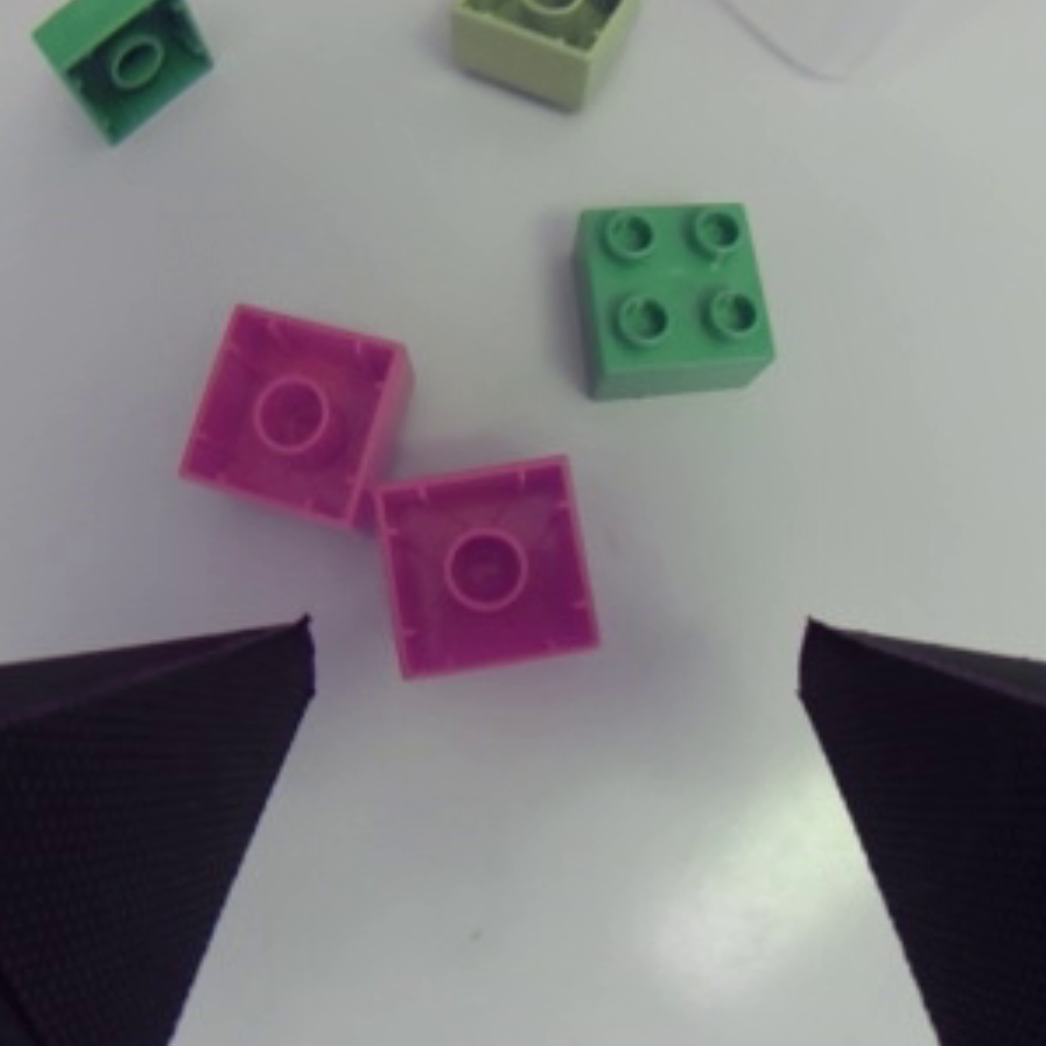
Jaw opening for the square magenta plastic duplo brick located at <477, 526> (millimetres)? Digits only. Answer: 31
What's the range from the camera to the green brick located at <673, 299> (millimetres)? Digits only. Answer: 138
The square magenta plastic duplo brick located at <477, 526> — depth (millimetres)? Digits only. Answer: 125
